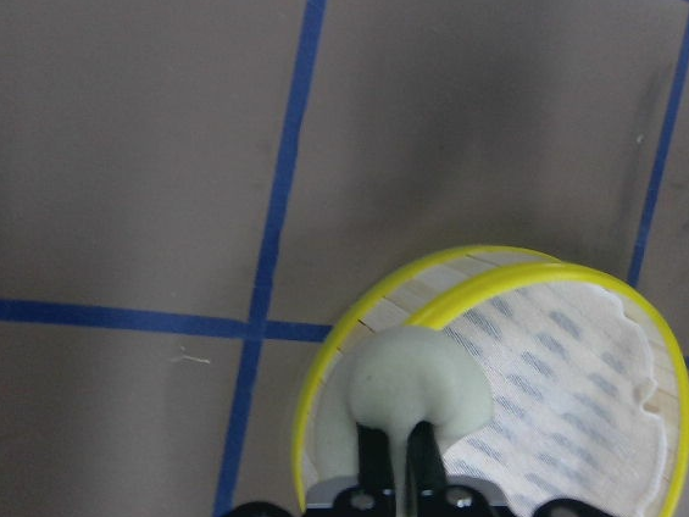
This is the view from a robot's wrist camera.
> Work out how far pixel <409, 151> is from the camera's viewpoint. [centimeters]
Approximately 30.3 centimeters
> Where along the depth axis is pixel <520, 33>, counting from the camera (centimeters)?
Approximately 31.3 centimeters
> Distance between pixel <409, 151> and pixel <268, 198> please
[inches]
Approximately 3.2 inches
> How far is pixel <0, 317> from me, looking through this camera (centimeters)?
Approximately 25.1 centimeters
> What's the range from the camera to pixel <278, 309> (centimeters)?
Approximately 29.3 centimeters
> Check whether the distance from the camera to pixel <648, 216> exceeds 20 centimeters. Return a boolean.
True
